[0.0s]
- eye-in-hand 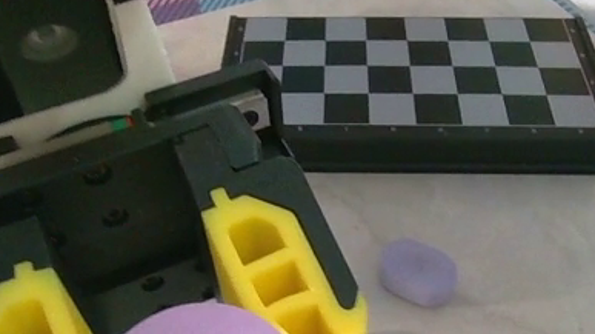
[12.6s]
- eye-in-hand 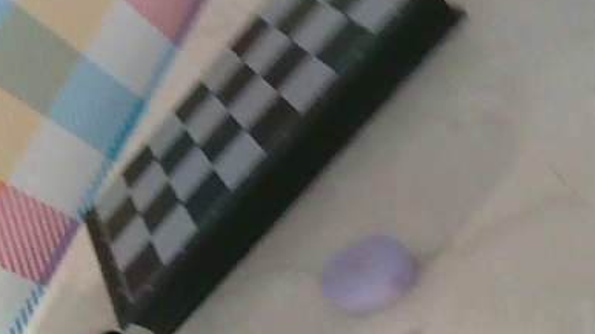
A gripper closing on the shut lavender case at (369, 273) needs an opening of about 5.8 cm.
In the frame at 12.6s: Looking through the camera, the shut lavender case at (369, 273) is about 36.5 cm away.
